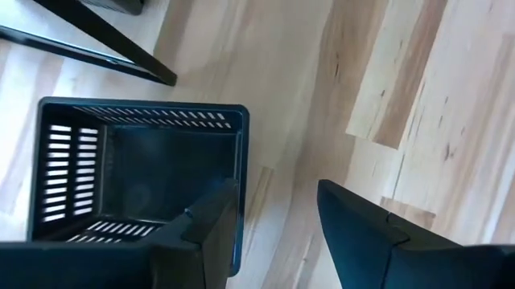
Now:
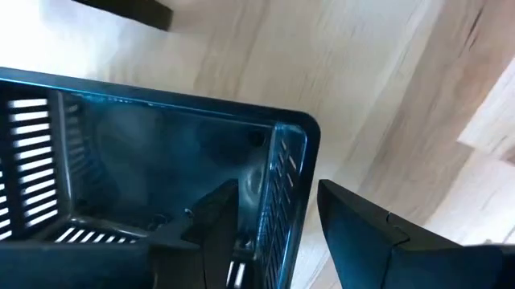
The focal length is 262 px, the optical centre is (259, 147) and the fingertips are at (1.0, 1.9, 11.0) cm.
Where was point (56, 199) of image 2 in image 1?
[92, 199]
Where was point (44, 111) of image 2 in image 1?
[95, 137]
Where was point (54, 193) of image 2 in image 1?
[91, 195]
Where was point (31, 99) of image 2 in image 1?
[89, 128]
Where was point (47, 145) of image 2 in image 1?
[92, 159]
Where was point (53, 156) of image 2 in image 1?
[95, 168]
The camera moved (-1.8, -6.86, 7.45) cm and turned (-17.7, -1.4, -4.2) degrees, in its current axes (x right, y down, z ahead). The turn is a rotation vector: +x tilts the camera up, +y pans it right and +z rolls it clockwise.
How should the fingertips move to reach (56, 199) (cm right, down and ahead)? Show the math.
In image 1: (92, 199)
Lens distortion: small
With the camera's turn undone = (92, 199) rotated by (17.7, 1.4, 4.2) degrees = (101, 105)
Parallax in y = 105 - 199 = -94 px
Pixels from centre = 105 - 147 = -42 px
Depth = (focal length * move down - pixels from centre * move ahead) / parallax = (262 * (-6.86) - (-42) * 7.45) / (-94) = (-1797.32 - (-312.9)) / (-94) = -1484.42 / (-94) = 15.8 cm
Right of the camera ≈ -12.4 cm
Down from the camera ≈ 3.2 cm
From the fingertips = (right, down, depth) - fingertips = (-12.4, 3.2, 15.8) - (1.0, 1.9, 11.0) = (-13.4, 1.3, 4.8) cm
Would the fingertips close on that exact spot? no
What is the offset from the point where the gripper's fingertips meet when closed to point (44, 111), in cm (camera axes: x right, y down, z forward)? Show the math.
In image 1: (95, 137)
Lens distortion: small
With the camera's turn undone = (95, 137) rotated by (17.7, 1.4, 4.2) degrees = (97, 40)
Parallax in y = 40 - 111 = -71 px
Pixels from centre = 40 - 147 = -107 px
Depth = (focal length * move down - pixels from centre * move ahead) / parallax = (262 * (-6.86) - (-107) * 7.45) / (-71) = (-1797.32 - (-797.15)) / (-71) = -1000.17 / (-71) = 14.1 cm
Right of the camera ≈ -11.8 cm
Down from the camera ≈ -2.0 cm
From the fingertips = (right, down, depth) - fingertips = (-11.8, -2.0, 14.1) - (1.0, 1.9, 11.0) = (-12.8, -3.9, 3.1) cm
Would the fingertips close on that exact spot? no
